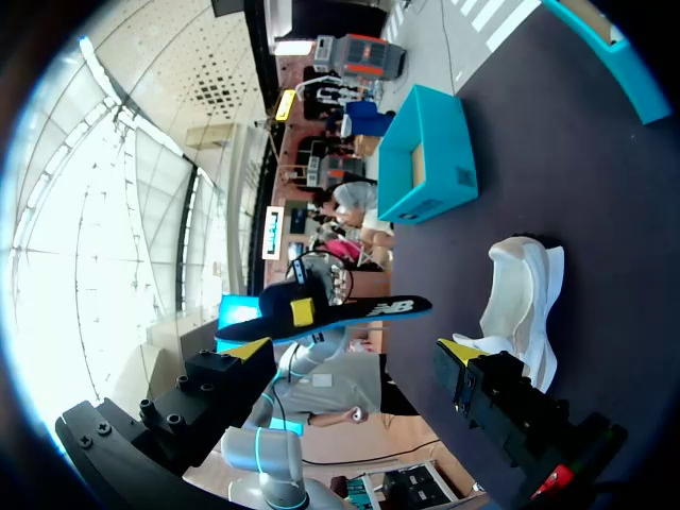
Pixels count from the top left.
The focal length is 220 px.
Question: How far into the scene is point column 532, row 315, counting from the camera? Answer in a sentence.
Answer: The photo places point column 532, row 315 at a depth of 20cm.

Question: How far into the scene is point column 463, row 300, counting from the camera? Answer in a sentence.
Answer: The photo places point column 463, row 300 at a depth of 48cm.

Question: How far into the scene is point column 375, row 272, counting from the camera? Answer in a sentence.
Answer: The photo places point column 375, row 272 at a depth of 337cm.

Question: How far into the scene is point column 169, row 245, counting from the camera? Answer in a sentence.
Answer: The photo places point column 169, row 245 at a depth of 413cm.

